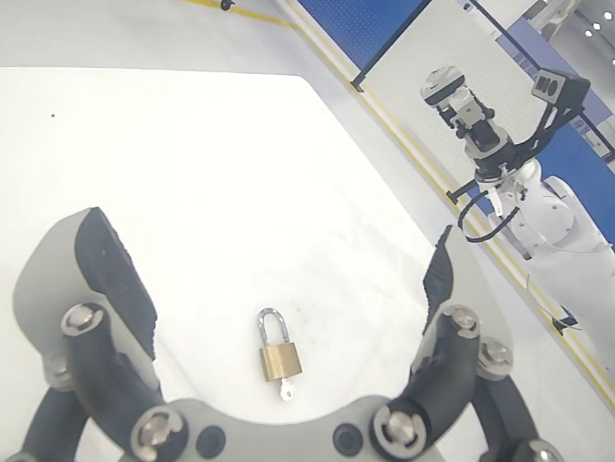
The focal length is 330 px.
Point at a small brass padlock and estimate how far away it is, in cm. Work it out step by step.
Position in the image: (279, 359)
Edge pixels: (265, 308), (290, 399)
Span in the image = √((290 − 265)² + (399 − 308)²) = 94 px
Actual span ≈ 9.9 cm
Depth = focal length × actual span ÷ span in the image = 330 × 9.9 ÷ 94 = 34.8 cm
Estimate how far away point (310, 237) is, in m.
0.504
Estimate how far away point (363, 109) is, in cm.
293.3
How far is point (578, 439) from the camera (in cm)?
208.0
